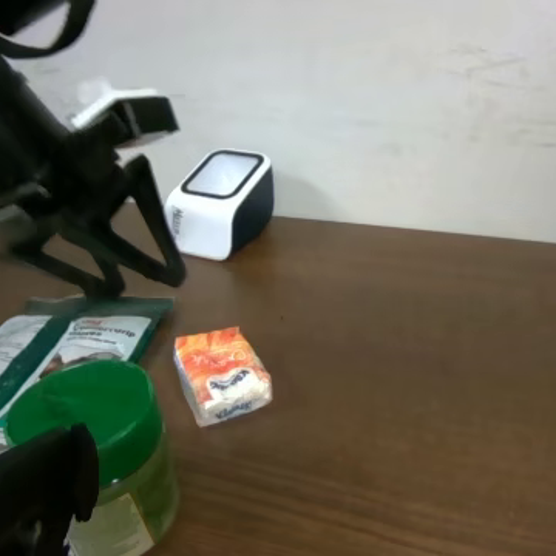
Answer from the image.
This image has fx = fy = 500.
Input: What is the separation between the fingertips and the packet at pixel <226, 377>? Reply in plain English.
Output: 10 inches, roughly.
